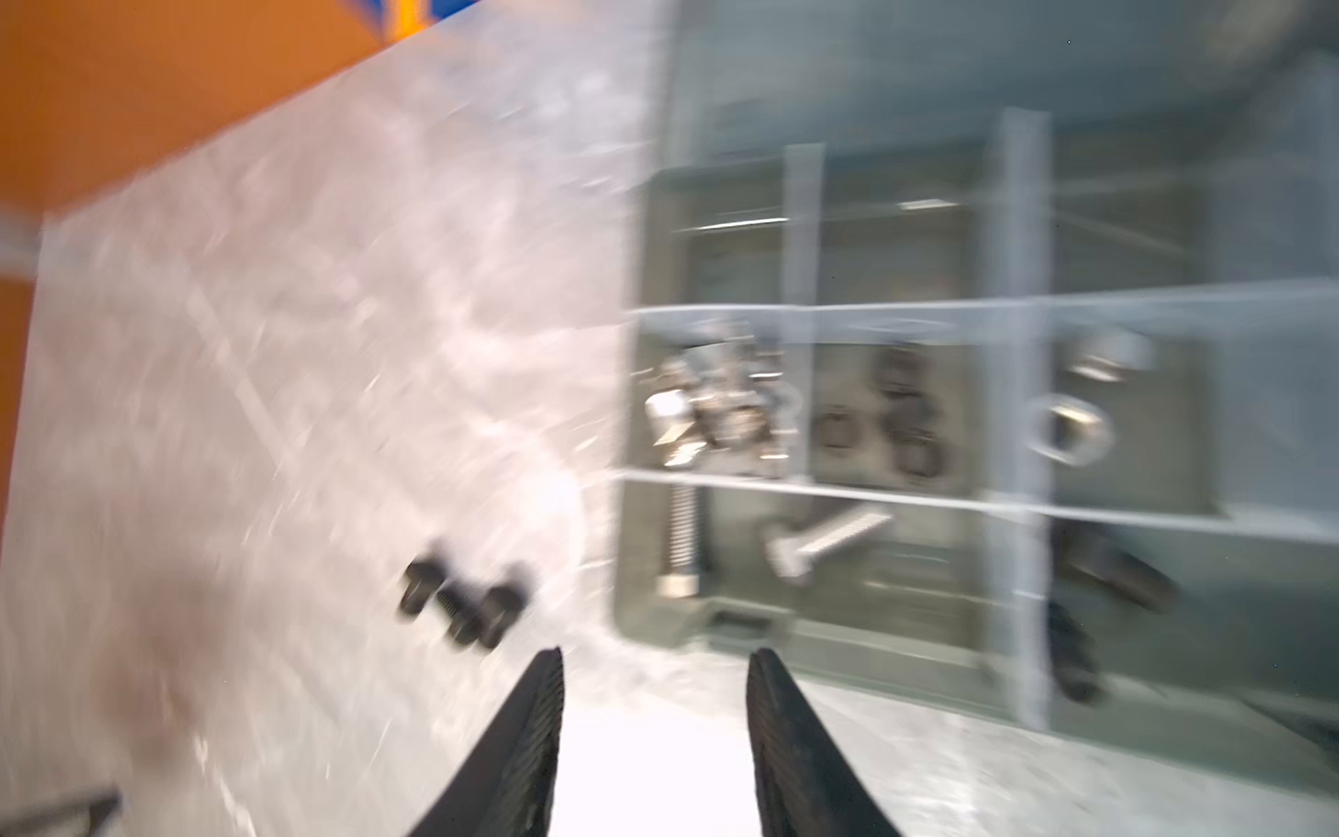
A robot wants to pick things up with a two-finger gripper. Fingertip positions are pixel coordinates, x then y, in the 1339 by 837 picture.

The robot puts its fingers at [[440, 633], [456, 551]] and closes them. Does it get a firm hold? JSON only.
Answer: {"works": true}

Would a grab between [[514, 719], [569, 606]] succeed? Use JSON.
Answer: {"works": false, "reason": "misses"}

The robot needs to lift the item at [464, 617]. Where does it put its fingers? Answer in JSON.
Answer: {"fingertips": [[458, 670], [469, 561]]}

